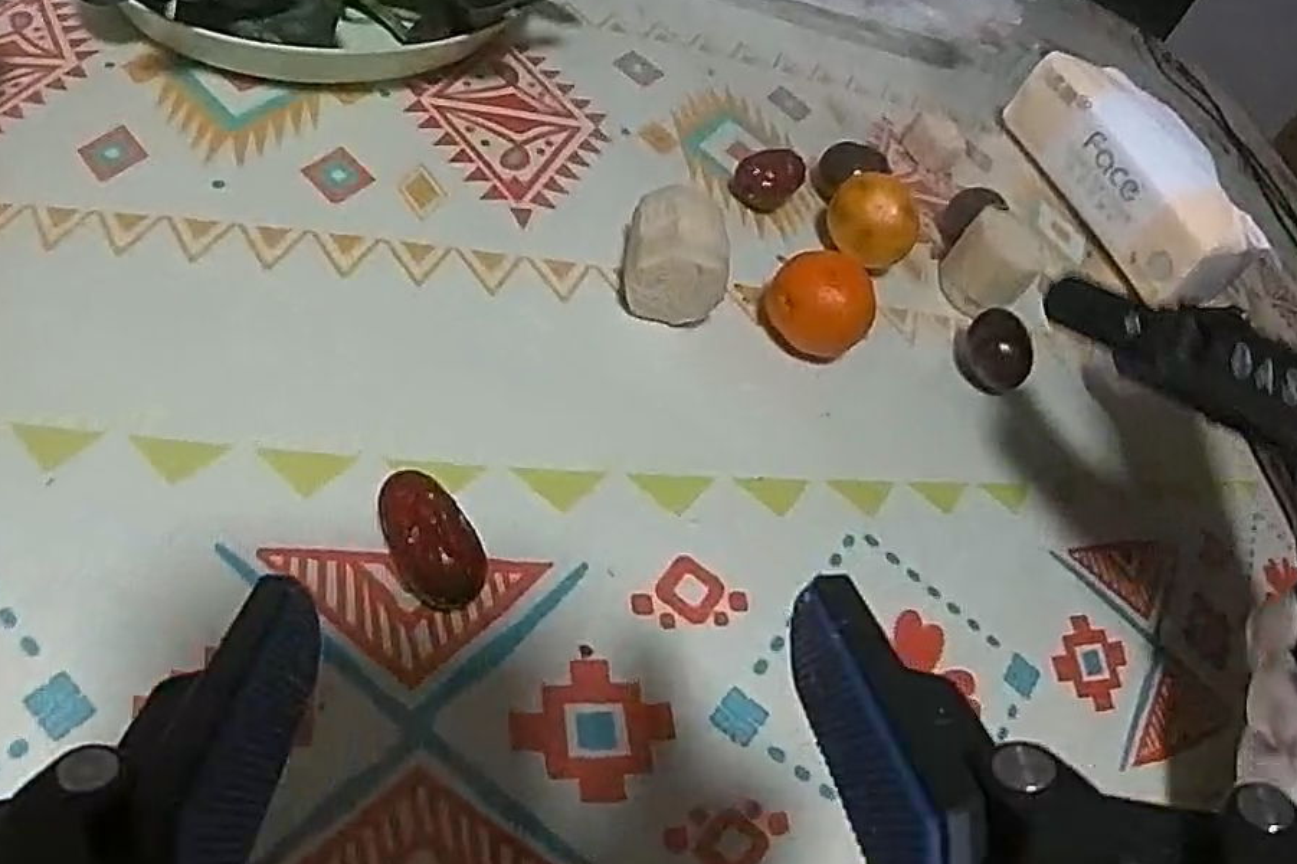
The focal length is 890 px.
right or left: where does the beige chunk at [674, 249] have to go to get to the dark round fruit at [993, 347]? right
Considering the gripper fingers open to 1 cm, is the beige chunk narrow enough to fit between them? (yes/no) no
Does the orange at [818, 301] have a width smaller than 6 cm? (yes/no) yes
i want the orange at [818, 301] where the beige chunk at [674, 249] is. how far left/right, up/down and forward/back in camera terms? left 4.4 cm / up 1.3 cm / back 1.1 cm
